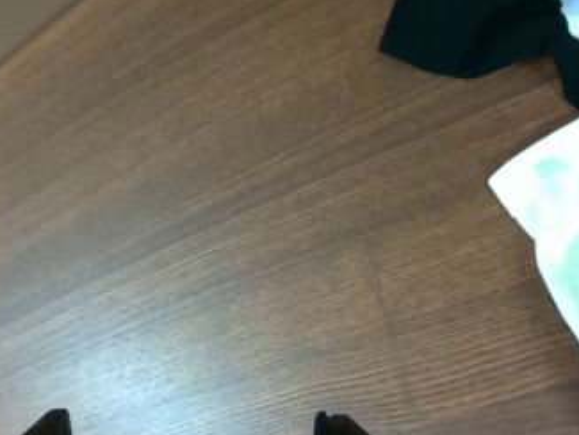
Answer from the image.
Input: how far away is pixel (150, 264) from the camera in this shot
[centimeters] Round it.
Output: 40 centimeters
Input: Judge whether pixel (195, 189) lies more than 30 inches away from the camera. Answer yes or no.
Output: No
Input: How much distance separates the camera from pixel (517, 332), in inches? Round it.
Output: 12 inches
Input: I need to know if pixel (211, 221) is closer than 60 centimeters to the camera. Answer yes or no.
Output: Yes
